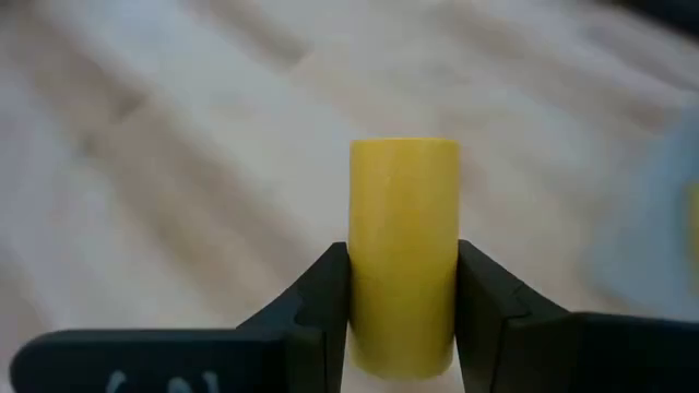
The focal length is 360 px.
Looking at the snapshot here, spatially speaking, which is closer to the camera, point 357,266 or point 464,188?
point 357,266

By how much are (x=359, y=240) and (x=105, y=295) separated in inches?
9.89

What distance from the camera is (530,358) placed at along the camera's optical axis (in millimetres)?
54

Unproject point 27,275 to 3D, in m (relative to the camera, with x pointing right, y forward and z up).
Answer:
(-0.248, 0.267, -0.058)

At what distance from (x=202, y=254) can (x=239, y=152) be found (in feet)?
0.283

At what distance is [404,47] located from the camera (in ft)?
1.022

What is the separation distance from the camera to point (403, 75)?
0.986 ft

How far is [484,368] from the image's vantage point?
6.9cm

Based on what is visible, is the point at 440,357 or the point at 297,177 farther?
the point at 297,177

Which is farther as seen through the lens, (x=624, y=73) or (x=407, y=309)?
(x=624, y=73)

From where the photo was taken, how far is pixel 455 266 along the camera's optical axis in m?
0.092

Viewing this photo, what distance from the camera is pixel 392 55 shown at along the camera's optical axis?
310 millimetres

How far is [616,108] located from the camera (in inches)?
10.60

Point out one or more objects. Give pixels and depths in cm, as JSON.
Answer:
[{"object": "yellow cylindrical block", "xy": [403, 257], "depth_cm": 8.8}]

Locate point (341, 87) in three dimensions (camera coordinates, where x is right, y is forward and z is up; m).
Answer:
(-0.011, 0.302, 0.094)

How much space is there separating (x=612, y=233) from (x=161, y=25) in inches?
17.02

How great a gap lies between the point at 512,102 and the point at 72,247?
0.362 m

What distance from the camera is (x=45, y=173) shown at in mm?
301
